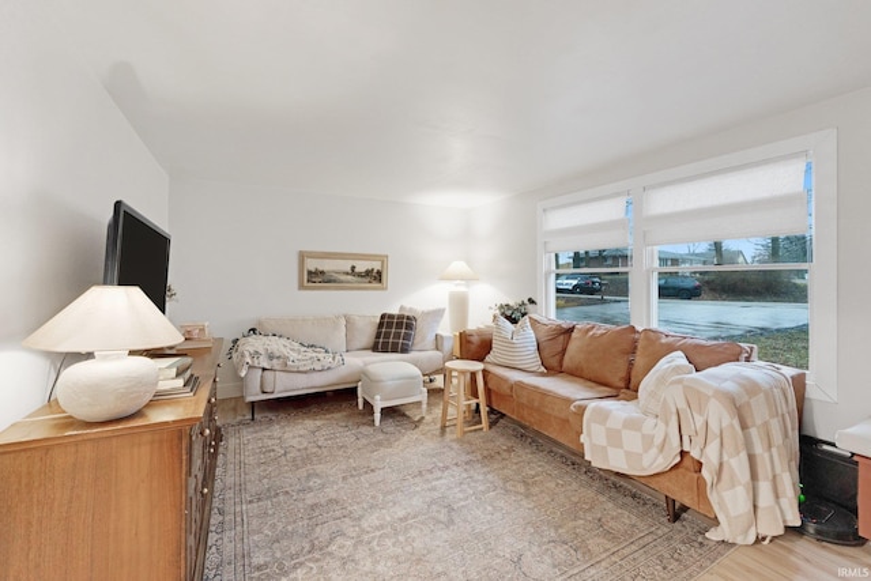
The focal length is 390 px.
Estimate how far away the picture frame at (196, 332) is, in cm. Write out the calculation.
Edges: (179, 330), (208, 329)
Physical size ≈ 23.6 cm
Size in the image = √((208 − 179)² + (330 − 329)²) = 29 px
Depth = focal length × physical size / size in the image = 390 × 23.6 / 29 = 317.4 cm
